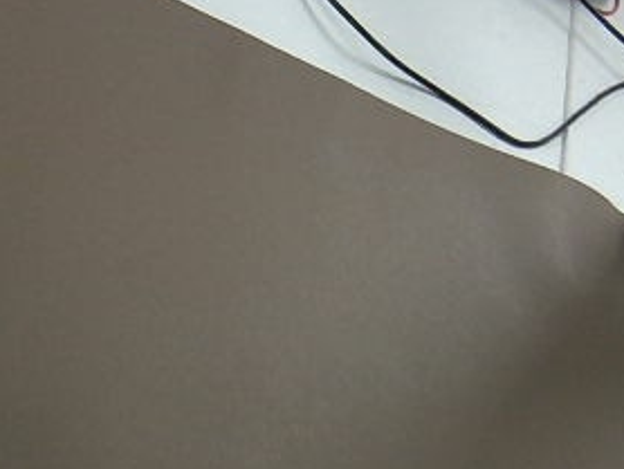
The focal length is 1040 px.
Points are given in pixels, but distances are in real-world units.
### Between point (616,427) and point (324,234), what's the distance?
11.8 cm

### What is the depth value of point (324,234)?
33.9 cm

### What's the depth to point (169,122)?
33.4 cm

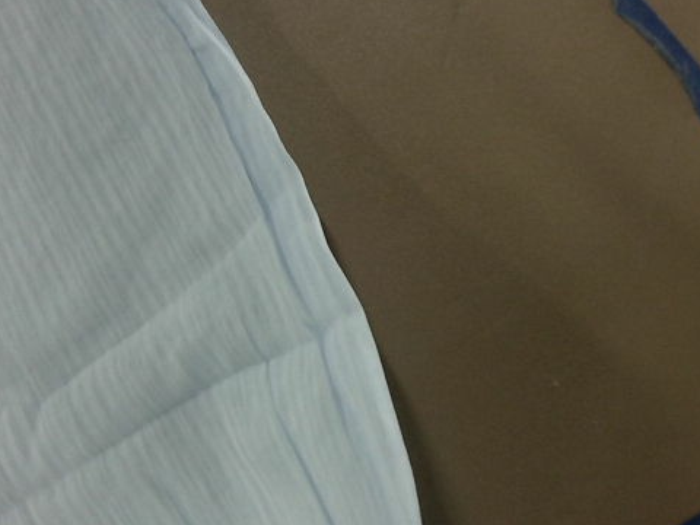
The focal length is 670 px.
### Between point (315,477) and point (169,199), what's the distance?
10.7 cm

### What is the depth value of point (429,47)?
22.5 cm

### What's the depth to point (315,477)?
21.5 cm

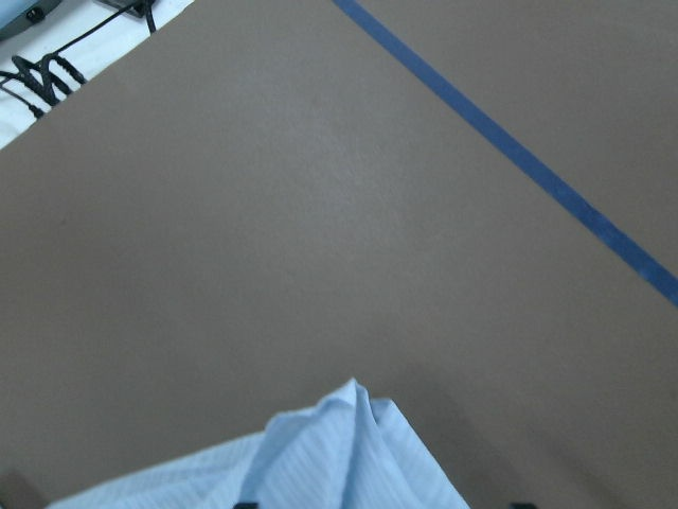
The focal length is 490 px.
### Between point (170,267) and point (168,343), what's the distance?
4.1 cm

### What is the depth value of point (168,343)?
25.1 cm

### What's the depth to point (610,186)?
23.4 cm

